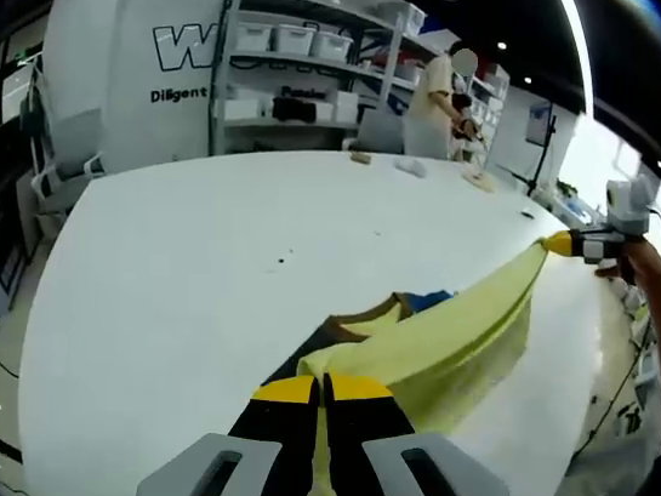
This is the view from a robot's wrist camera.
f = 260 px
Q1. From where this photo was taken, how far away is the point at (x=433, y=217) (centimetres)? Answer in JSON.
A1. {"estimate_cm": 67.9}

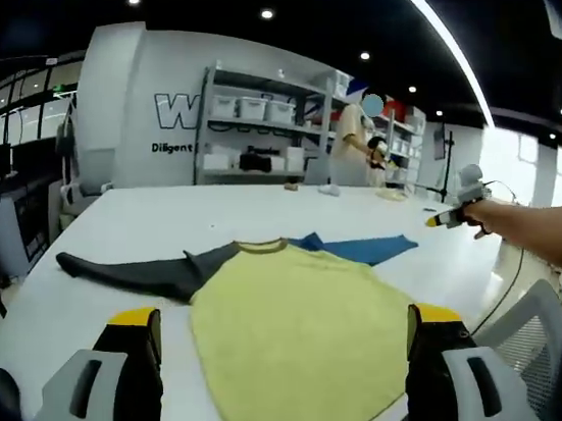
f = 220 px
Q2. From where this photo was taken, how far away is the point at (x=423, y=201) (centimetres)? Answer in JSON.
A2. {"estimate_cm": 144.5}

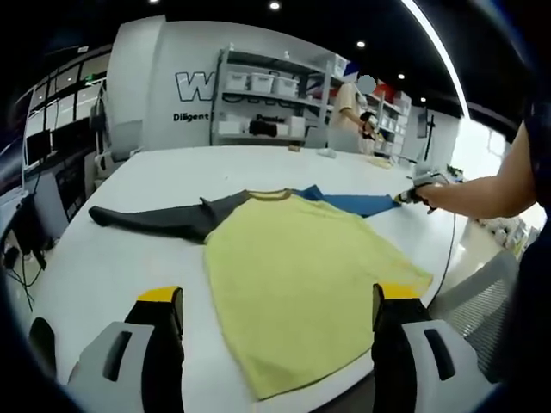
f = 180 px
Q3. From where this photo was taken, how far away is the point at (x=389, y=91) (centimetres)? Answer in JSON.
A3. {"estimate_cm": 343.2}

